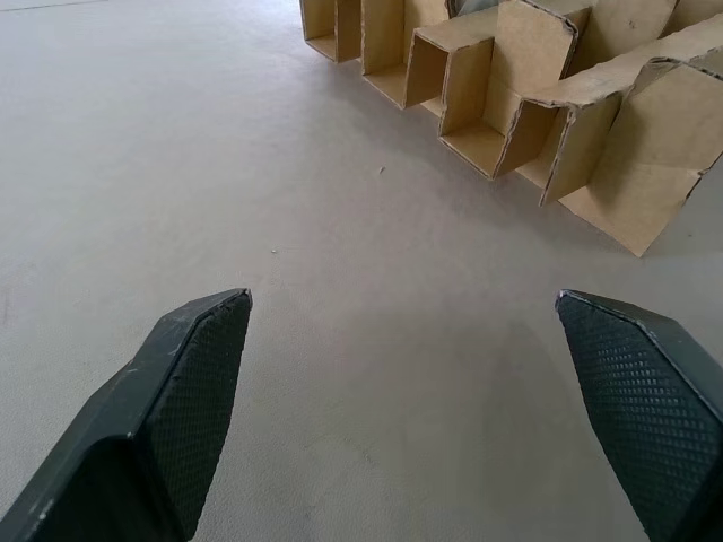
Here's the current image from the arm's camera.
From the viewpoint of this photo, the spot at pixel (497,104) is 0.152 metres away.
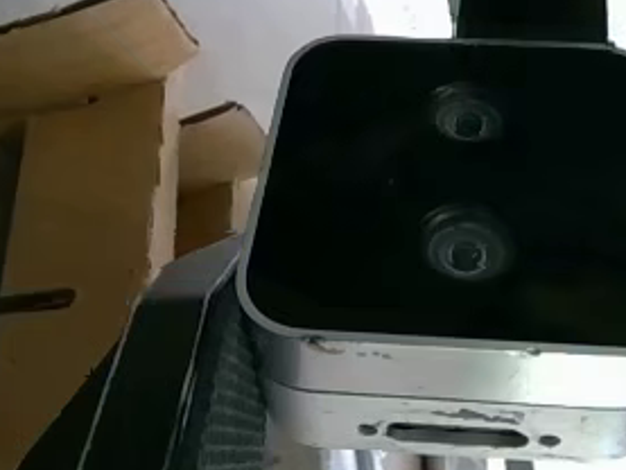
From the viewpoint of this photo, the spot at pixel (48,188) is 0.169 metres away.
